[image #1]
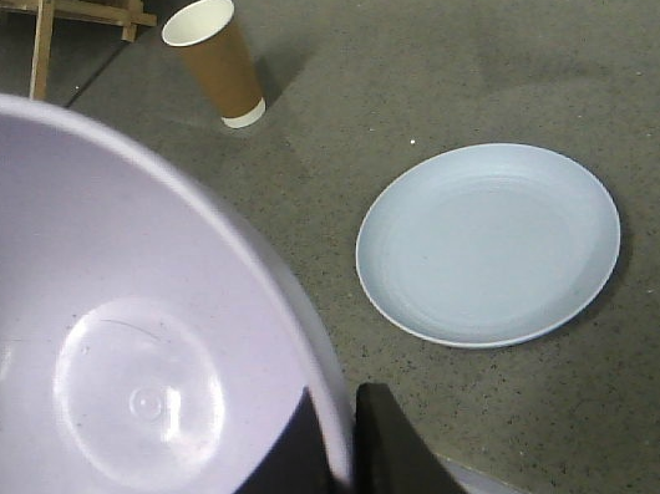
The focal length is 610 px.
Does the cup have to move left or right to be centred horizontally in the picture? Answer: right
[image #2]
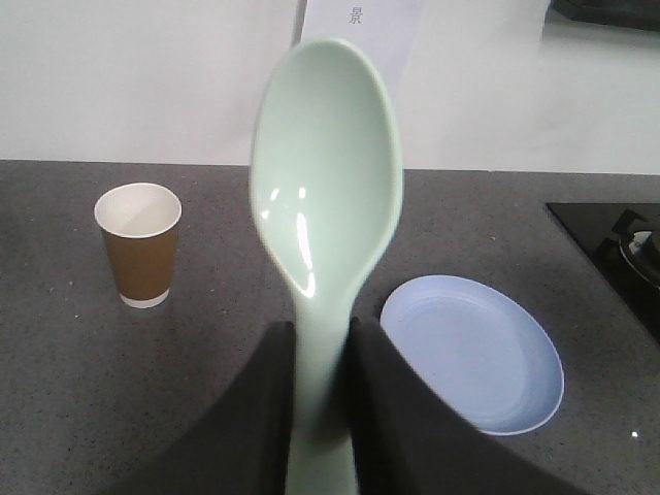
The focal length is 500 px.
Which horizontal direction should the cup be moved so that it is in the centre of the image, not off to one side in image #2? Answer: right
